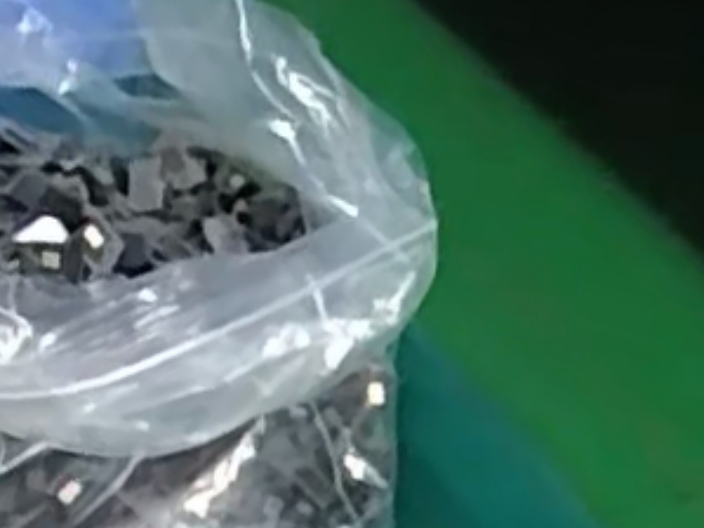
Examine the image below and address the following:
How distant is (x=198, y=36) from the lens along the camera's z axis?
18.00 inches

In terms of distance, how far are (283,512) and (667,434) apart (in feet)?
0.506

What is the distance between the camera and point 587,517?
1.463 feet

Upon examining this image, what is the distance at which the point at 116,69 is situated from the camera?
474 mm

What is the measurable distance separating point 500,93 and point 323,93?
0.270 metres

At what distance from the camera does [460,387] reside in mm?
485

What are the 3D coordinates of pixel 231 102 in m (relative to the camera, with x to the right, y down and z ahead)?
(-0.037, -0.050, 0.466)

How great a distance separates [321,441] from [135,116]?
0.449ft

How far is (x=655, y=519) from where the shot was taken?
1.476 feet

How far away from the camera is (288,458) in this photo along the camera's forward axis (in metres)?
0.388

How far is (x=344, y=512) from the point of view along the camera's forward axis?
1.264 ft

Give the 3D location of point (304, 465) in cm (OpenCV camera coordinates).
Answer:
(-1.2, 5.1, 38.8)

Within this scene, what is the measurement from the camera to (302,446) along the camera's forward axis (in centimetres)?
39.1

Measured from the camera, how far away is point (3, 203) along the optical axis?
411 millimetres

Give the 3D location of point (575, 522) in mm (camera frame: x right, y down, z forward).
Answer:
(63, 74, 443)

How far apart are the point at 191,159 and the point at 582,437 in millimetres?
148

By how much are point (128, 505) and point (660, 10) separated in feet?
2.148
